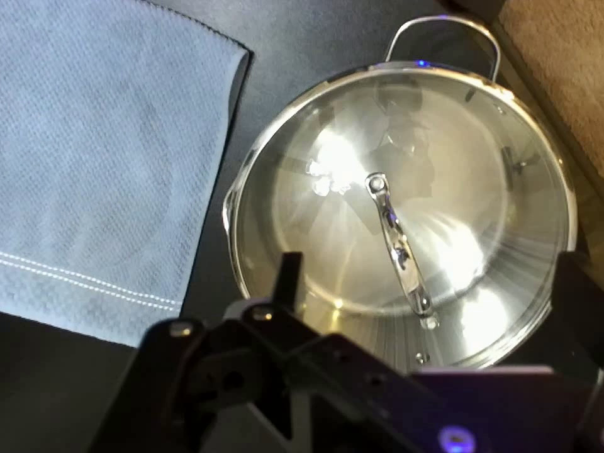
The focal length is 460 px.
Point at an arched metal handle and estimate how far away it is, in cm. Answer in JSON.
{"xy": [405, 265], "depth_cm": 27.8}
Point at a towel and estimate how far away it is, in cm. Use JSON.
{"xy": [86, 82], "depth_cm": 40.8}
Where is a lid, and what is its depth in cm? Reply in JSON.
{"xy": [402, 180], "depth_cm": 43.6}
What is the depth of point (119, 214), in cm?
44.6
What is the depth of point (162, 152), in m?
0.427
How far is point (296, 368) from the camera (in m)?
0.092
